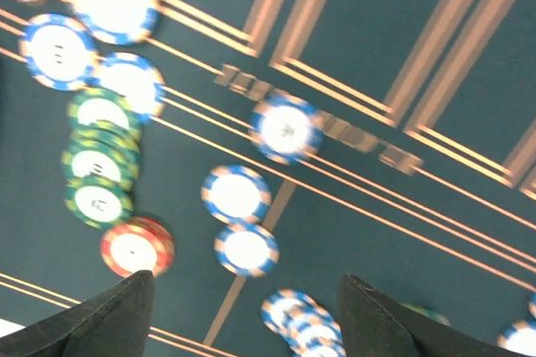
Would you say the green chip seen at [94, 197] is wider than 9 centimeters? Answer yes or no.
no
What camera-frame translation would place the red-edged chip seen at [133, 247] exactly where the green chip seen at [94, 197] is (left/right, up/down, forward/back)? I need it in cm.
left 2.2 centimeters, up 3.1 centimeters and back 0.8 centimeters
